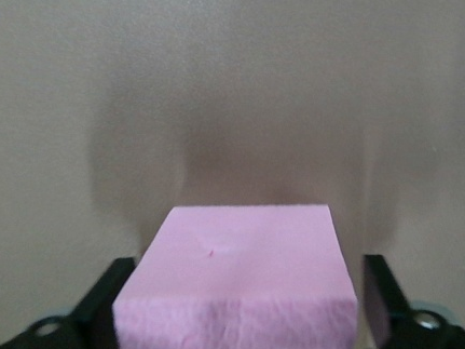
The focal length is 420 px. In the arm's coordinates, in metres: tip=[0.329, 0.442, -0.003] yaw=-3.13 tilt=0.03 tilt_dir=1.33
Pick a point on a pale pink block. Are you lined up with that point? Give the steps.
Pale pink block: pixel (237, 287)
Spot straight below the gripper: (250, 266)
Offset right in the image ≈ 0.001 m
Offset up in the image ≈ 0.024 m, after correcting for the viewing angle (in raw pixels, the point is below the landing spot)
Image right, in the arm's axes = (cos(yaw), sin(yaw)) = (cos(-3.13), sin(-3.13)) = (-1.000, -0.012)
Image up, in the arm's axes = (-sin(yaw), cos(yaw)) = (0.012, -1.000)
Move = offset right × image right + offset up × image up = 0.001 × (-1.000, -0.012) + 0.024 × (0.012, -1.000) = (-0.001, -0.024) m
Target = tip + move = (0.329, 0.442) + (-0.001, -0.024) = (0.328, 0.418) m
Distance to move = √((-0.001)² + (-0.024)²) = 0.024 m
Lined up (within 0.02 m)? 0.024 ≥ 0.02, so no
